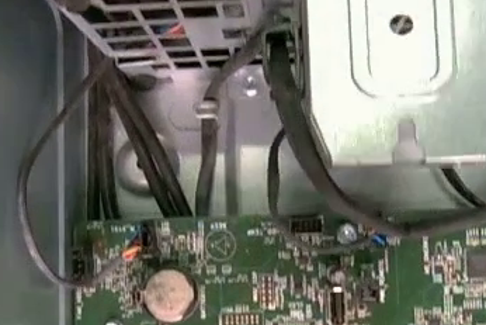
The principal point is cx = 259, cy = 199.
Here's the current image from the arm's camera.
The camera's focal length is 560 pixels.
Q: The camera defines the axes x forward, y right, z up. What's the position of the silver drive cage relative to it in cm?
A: (14.2, 3.7, 4.1)
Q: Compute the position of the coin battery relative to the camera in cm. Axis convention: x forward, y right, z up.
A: (21.7, -3.4, -3.7)
